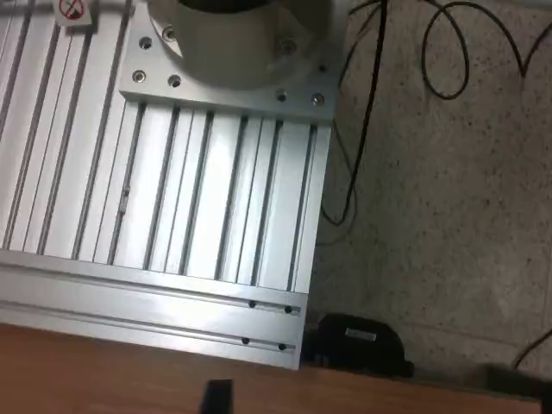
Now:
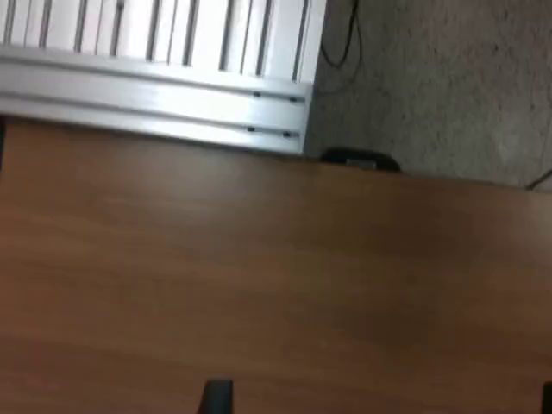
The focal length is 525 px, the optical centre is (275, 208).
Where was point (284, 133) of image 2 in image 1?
[279, 345]
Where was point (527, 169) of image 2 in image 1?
[530, 323]
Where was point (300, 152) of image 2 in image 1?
[296, 367]
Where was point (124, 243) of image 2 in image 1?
out of view
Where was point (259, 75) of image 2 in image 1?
[254, 284]
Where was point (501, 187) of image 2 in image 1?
[508, 397]
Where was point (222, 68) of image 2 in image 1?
[217, 276]
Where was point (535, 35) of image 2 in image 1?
[524, 191]
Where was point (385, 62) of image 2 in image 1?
[381, 215]
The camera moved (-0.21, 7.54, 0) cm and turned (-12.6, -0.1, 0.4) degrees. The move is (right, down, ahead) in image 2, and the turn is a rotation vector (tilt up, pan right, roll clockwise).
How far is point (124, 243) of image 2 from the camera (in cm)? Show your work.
In image 1: out of view, so can't triangulate
Estimated depth ~ 49.8 cm
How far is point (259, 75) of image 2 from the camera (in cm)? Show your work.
In image 1: (254, 284)
Lens distortion: small
Corrected for the turn = (254, 284) rotated by (12.6, 0.1, -0.4) degrees = (255, 168)
Disparity in y = 168 - 75 = 93 px
Pixels from centre = 168 - 208 = -40 px
Depth = (focal length * move down - pixels from centre * move ahead) / disparity = (525 * 7.54 - (-40) * 0) / 93 = (3958.5 - 0) / 93 = 3958.5 / 93 = 42.6 cm
